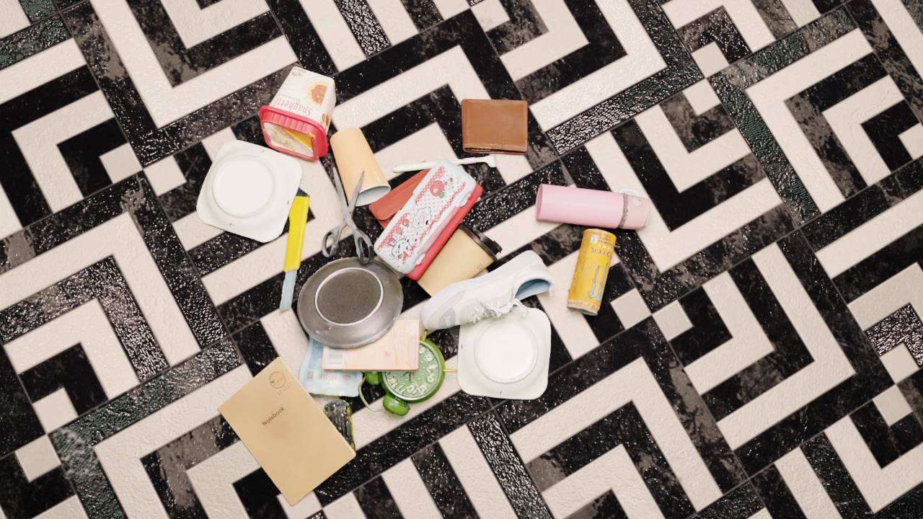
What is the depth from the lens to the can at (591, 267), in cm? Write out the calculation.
Edges: (601, 229), (581, 312)
Real span across the line of sight: about 15.2 cm
Span in pixels = sqrt((601 - 581)^2 + (312 - 229)^2) = 85 px
Focal length: about 660 px
Depth = focal length * real span / span in pixels = 660 * 15.2 / 85 = 118.0 cm
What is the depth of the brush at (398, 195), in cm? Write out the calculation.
Edges: (428, 169), (380, 225)
Real span across the line of sight: about 12.8 cm
Span in pixels = sqrt((428 - 380)^2 + (225 - 169)^2) = 74 px
Depth = focal length * real span / span in pixels = 660 * 12.8 / 74 = 114.2 cm
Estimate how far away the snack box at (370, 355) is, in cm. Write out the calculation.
Edges: (323, 347), (419, 346)
Real span across the line of sight: about 15.7 cm
Span in pixels = sqrt((419 - 323)^2 + (347 - 346)^2) = 96 px
Depth = focal length * real span / span in pixels = 660 * 15.7 / 96 = 107.9 cm
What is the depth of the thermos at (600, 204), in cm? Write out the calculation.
Edges: (536, 201), (649, 213)
Real span across the line of sight: about 20.5 cm
Span in pixels = sqrt((649 - 536)^2 + (213 - 201)^2) = 114 px
Depth = focal length * real span / span in pixels = 660 * 20.5 / 114 = 118.7 cm
